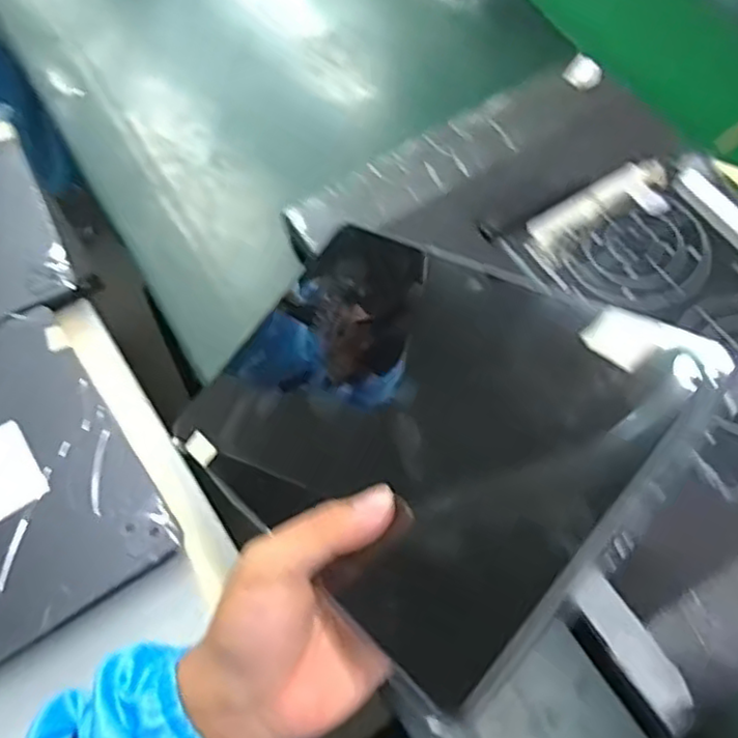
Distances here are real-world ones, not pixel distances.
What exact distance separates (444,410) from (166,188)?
1.078 feet

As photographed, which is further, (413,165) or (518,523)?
(413,165)

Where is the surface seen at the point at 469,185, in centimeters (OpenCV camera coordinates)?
(6.8, -12.2, 48.4)

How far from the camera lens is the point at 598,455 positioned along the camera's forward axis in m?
0.256

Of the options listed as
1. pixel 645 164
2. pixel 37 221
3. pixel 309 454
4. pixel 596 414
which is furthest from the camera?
pixel 37 221

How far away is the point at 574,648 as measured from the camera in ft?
1.193

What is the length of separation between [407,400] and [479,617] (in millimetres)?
113

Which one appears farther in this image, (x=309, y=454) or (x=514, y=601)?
(x=309, y=454)

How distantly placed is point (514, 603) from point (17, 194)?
616mm

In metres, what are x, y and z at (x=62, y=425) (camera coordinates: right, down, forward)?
(-0.237, 0.045, 0.533)

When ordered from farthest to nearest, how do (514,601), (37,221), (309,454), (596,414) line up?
(37,221) → (309,454) → (596,414) → (514,601)

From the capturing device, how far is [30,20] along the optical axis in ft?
2.163

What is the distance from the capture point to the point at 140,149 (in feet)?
1.817

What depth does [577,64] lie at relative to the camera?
1.728ft

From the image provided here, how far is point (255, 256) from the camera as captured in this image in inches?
19.70

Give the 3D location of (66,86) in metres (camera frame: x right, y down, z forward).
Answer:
(-0.252, -0.233, 0.602)

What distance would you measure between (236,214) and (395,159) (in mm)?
121

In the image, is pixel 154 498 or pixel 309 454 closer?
pixel 309 454

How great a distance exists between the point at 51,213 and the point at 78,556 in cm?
35.1

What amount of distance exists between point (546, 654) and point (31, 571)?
35.5 centimetres

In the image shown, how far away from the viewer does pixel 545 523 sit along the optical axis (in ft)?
0.828

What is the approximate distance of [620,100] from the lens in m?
0.514

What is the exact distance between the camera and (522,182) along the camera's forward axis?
481 millimetres
